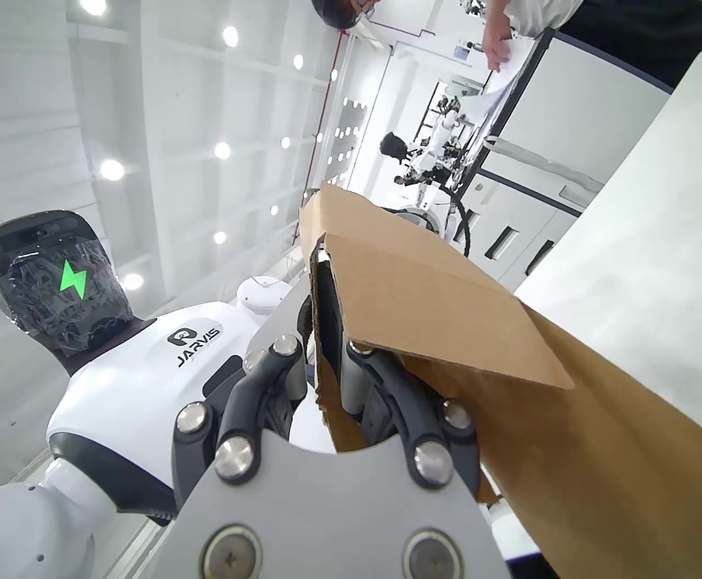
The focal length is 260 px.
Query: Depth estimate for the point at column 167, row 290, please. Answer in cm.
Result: 464 centimeters
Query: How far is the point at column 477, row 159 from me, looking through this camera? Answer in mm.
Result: 745 millimeters
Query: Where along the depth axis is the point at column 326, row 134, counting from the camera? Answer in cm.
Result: 668 centimeters
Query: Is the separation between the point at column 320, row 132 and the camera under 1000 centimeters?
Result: Yes
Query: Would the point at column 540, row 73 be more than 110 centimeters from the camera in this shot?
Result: No
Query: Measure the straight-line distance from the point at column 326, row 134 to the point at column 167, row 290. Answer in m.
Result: 5.23 meters
